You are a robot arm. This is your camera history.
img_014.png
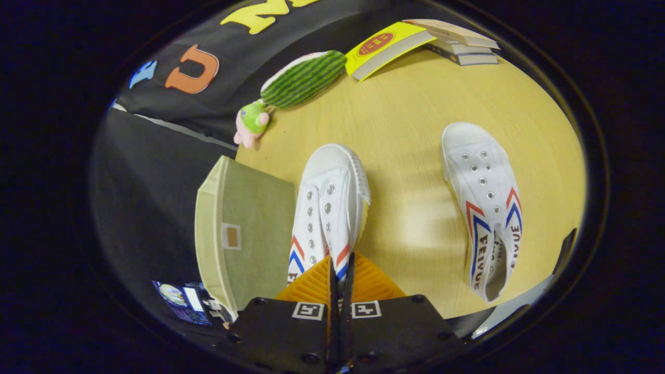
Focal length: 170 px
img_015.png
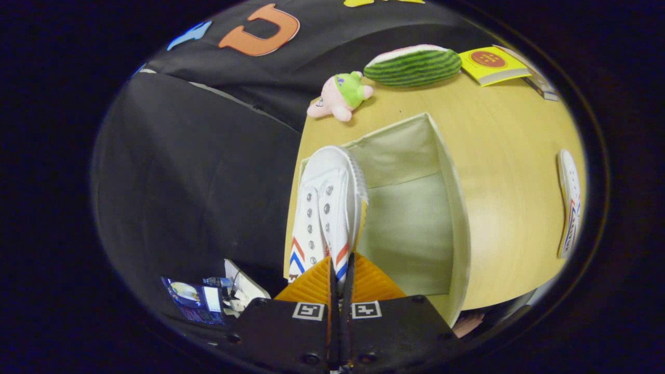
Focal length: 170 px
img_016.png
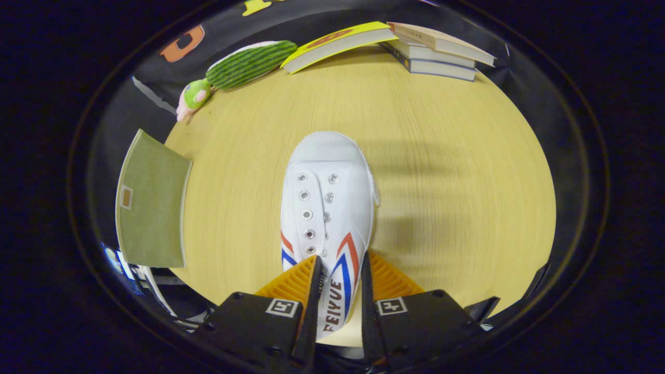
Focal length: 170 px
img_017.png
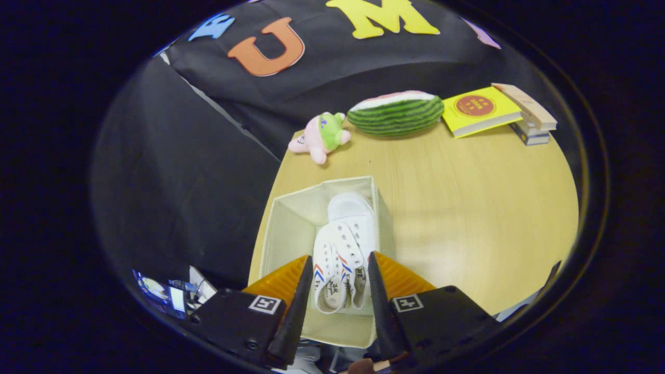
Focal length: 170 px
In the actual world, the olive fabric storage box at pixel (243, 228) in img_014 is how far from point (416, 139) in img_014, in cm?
About 30.6 centimeters, straight-line.
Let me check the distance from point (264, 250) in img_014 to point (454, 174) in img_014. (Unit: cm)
Around 29.1 centimeters.
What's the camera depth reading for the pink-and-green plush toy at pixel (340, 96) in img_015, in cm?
Maybe 41.0 centimeters.
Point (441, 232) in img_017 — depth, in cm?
27.4 centimeters or so.
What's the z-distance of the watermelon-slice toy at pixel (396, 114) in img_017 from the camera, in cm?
About 37.5 centimeters from the camera.
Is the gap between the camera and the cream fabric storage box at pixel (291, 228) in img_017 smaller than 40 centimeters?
Yes.
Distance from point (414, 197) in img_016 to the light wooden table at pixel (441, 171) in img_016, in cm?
About 4.8 centimeters, straight-line.
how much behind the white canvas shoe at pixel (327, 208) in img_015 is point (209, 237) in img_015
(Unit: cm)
Point (209, 237) in img_015 sits 54.5 centimeters further back.
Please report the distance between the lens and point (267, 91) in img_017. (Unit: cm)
About 57.6 centimeters.
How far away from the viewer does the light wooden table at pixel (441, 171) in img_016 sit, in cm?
That's 15.5 centimeters.
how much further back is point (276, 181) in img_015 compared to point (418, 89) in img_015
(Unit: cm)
Point (276, 181) in img_015 is 55.1 centimeters farther back.
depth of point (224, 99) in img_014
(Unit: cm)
Approximately 56.4 centimeters.
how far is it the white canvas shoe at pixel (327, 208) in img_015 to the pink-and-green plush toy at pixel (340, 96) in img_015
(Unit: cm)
It's about 42.0 centimeters.
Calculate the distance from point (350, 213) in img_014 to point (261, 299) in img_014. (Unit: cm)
Around 9.5 centimeters, point to point.
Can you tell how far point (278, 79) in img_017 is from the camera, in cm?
52.5 centimeters, roughly.
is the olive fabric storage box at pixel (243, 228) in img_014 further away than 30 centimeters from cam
No.
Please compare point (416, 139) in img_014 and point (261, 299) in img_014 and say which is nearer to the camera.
It looks like point (261, 299) in img_014 is nearer.
